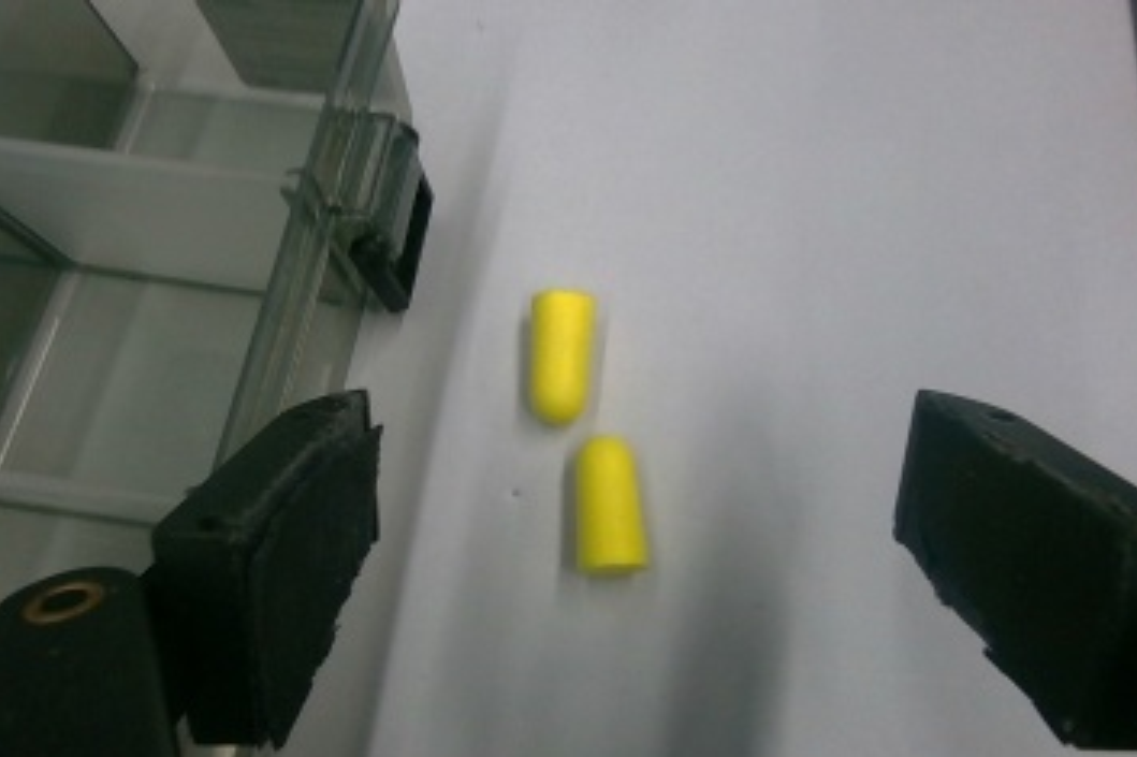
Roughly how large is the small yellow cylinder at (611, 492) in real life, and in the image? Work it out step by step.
Physical span ≈ 2.4 cm
Opposite edges: (611, 436), (611, 571)
Apparent span = 571 − 436 = 135 px
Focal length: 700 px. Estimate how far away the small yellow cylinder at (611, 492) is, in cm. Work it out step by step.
Depth = focal length × physical span ÷ apparent span = 700 × 2.4 ÷ 135 = 12.4 cm
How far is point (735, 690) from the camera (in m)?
0.12
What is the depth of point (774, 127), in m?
0.16
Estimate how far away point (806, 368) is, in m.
0.14
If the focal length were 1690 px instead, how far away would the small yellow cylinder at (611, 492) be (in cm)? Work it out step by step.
Depth = focal length × physical span ÷ apparent span = 1690 × 2.4 ÷ 135 = 30.0 cm
